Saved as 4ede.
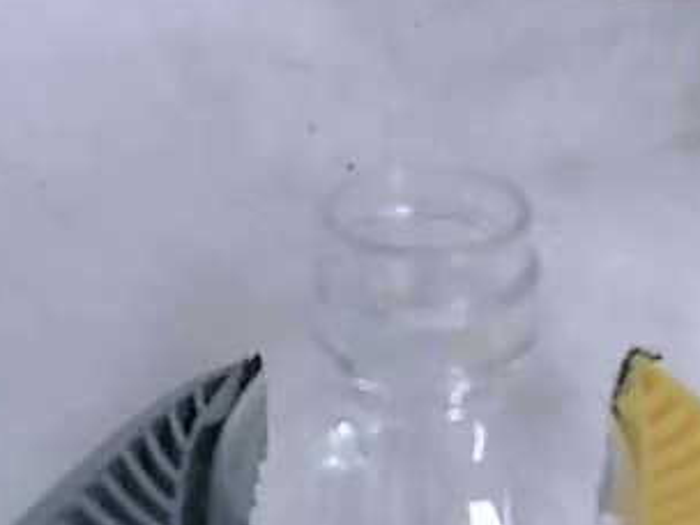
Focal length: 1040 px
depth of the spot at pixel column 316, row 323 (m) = 0.131
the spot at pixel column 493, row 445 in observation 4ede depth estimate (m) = 0.131
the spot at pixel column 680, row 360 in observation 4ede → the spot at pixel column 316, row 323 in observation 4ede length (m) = 0.047
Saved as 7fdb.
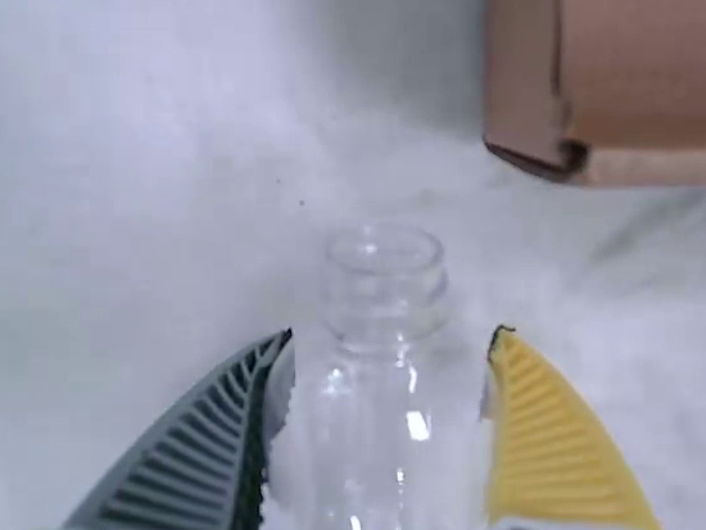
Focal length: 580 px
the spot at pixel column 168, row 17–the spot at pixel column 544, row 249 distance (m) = 0.093
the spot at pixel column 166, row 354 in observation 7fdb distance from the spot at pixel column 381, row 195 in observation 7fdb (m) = 0.063
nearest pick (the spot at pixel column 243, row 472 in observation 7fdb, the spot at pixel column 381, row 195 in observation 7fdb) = spot at pixel column 243, row 472 in observation 7fdb
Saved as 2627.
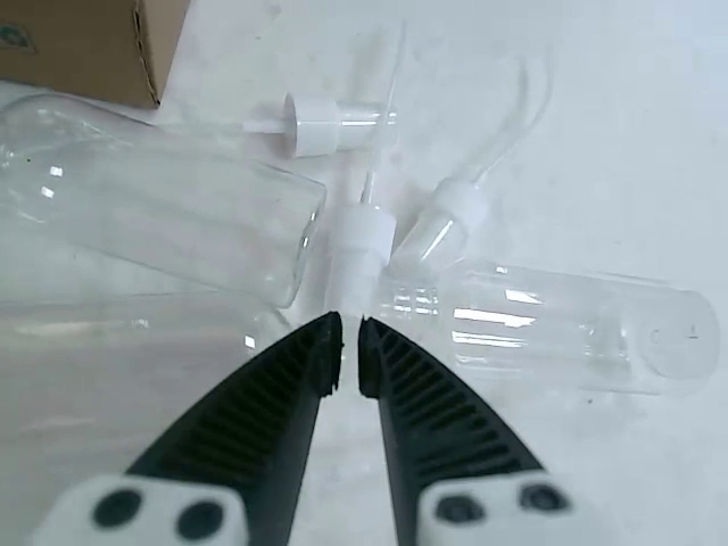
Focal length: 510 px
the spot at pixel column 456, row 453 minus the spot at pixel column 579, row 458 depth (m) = -0.104
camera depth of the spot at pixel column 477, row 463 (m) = 0.087
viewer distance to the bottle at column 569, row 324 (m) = 0.215
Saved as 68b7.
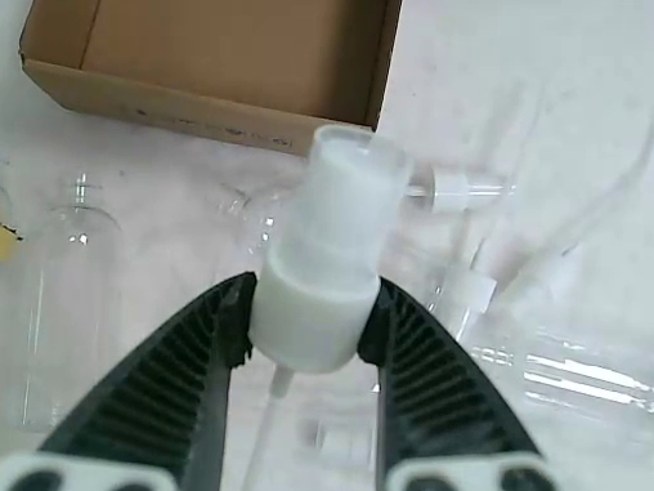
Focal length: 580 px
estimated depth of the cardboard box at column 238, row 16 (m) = 0.306
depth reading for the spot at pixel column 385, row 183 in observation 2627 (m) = 0.218
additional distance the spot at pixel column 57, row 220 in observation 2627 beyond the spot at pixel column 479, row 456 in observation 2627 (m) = 0.084
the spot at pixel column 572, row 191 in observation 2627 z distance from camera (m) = 0.247
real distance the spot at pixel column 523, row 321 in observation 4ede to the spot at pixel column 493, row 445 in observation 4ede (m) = 0.016
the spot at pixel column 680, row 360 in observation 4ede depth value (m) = 0.133
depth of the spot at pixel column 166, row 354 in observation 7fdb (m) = 0.136
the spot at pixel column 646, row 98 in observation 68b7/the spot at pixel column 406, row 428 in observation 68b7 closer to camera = spot at pixel column 406, row 428 in observation 68b7
